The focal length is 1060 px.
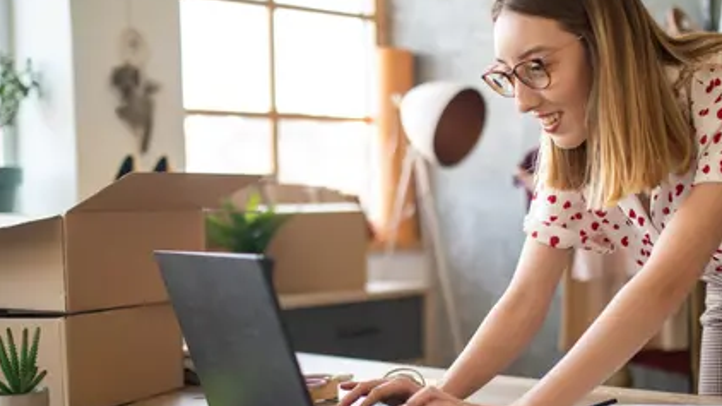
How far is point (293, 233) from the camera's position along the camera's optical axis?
3.30 meters

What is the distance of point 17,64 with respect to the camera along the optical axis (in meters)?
3.15

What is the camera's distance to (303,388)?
97 cm

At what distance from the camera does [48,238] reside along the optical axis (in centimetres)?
153

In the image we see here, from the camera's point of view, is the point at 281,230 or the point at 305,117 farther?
the point at 305,117

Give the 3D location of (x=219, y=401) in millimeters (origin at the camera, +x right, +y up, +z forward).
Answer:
(-167, -234, 1246)

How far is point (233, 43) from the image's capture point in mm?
3928

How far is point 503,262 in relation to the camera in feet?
13.4

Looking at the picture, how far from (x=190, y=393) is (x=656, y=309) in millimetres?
759

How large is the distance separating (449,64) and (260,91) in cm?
79

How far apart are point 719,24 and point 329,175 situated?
1.60m

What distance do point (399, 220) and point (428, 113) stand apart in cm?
69

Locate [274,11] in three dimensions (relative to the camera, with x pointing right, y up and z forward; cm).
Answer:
(-33, 73, 407)

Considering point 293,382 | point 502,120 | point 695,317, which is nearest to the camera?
point 293,382

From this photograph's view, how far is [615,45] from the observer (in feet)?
4.36

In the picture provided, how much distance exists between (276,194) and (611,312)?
2.46 metres

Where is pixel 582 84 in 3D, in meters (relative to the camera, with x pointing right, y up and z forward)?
(0.29, 0.15, 1.37)

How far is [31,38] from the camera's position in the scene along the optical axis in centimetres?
312

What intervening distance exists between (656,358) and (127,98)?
5.71ft

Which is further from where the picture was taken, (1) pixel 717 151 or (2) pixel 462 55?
(2) pixel 462 55

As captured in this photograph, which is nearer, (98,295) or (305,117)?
(98,295)

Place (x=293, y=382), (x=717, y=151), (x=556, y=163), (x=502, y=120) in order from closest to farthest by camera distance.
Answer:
1. (x=293, y=382)
2. (x=717, y=151)
3. (x=556, y=163)
4. (x=502, y=120)

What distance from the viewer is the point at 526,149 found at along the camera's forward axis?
13.2 ft
